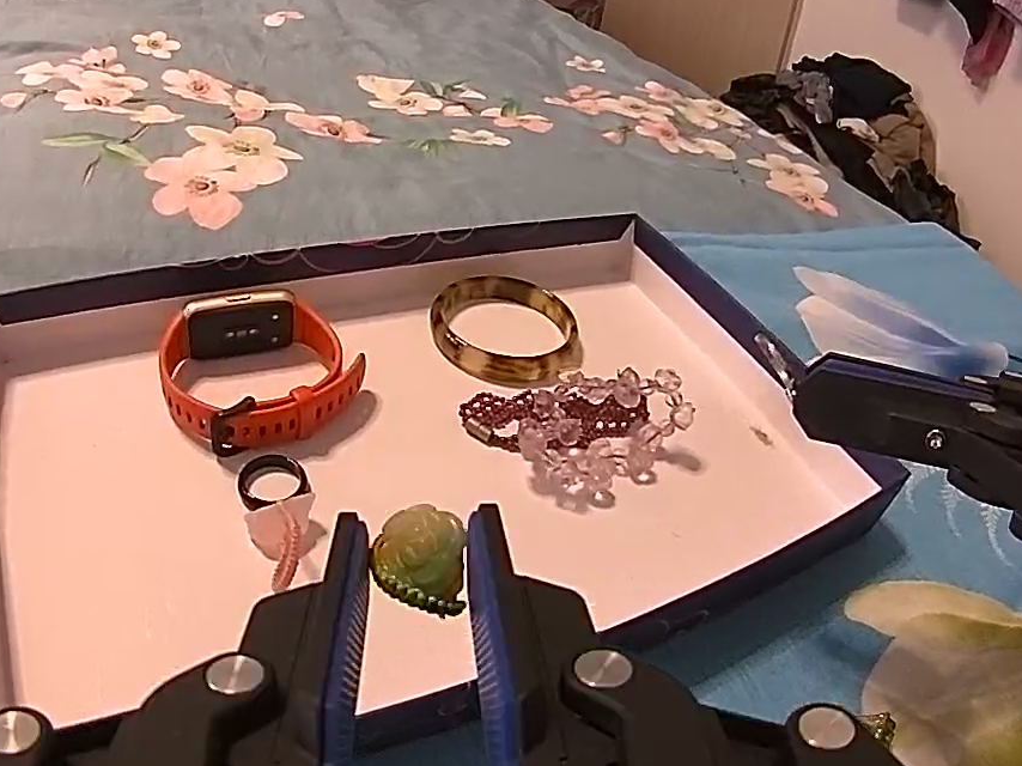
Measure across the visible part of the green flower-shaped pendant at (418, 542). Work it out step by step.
Real size ≈ 1.9 cm
Edge pixels: (417, 609), (419, 504)
Size in the image = sqrt((419 - 417)^2 + (609 - 504)^2) = 105 px
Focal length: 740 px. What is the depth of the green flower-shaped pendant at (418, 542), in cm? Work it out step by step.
Distance from the camera = focal length * real size / size in the image = 740 * 1.9 / 105 = 13.4 cm
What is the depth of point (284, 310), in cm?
27.3
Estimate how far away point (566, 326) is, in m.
0.311
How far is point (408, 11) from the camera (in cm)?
115.0
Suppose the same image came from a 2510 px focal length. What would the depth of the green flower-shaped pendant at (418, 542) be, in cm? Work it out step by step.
Distance from the camera = focal length * real size / size in the image = 2510 * 1.9 / 105 = 45.4 cm
